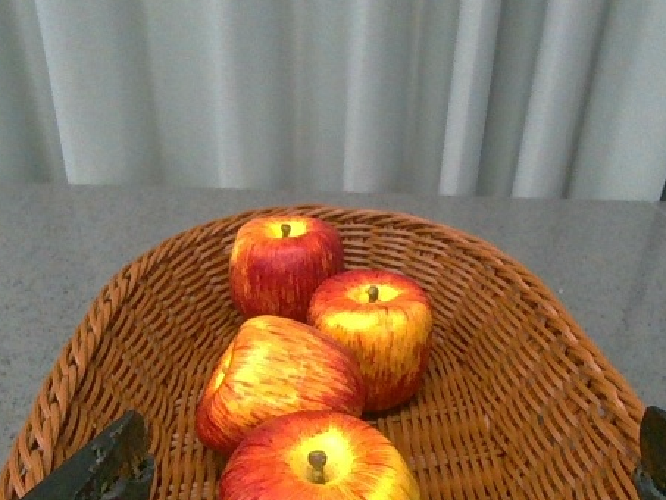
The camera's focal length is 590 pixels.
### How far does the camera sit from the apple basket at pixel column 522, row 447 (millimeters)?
270 millimeters

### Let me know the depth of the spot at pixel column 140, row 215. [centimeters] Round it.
57 centimeters

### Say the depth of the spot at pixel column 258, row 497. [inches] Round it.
7 inches

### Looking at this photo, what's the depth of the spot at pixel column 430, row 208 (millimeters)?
615 millimeters

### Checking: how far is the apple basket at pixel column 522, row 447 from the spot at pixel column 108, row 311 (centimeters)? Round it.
21 centimeters

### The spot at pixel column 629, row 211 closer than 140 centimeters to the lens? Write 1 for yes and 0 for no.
1

